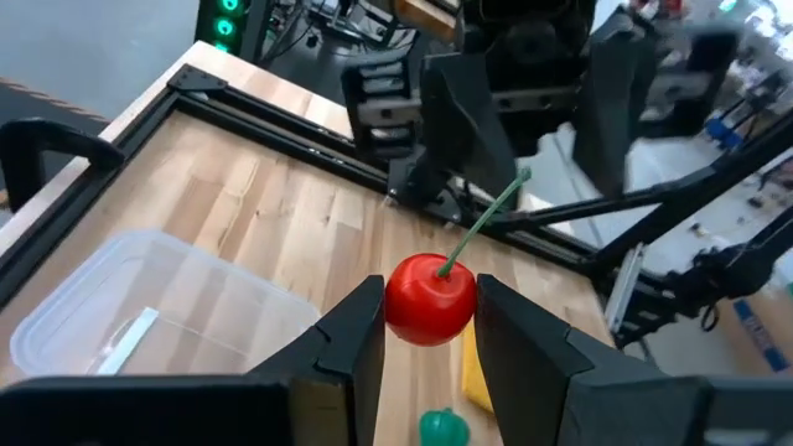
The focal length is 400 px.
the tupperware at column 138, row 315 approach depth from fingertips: 20.0 centimeters
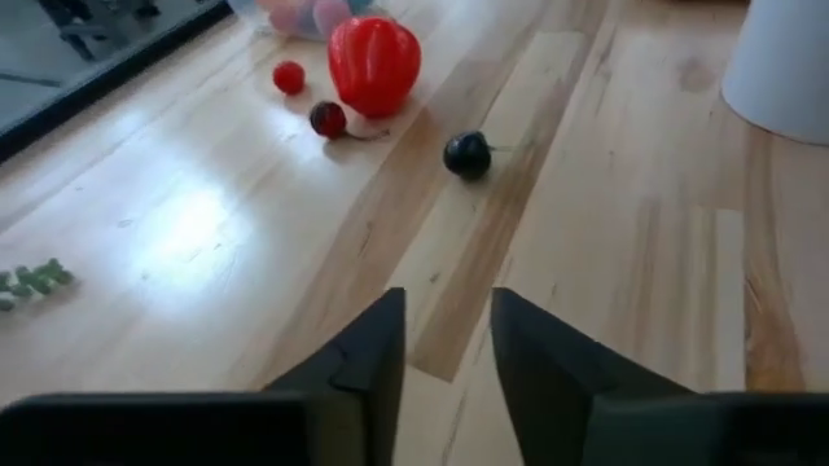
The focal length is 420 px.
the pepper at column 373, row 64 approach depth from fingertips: 17.2 centimeters
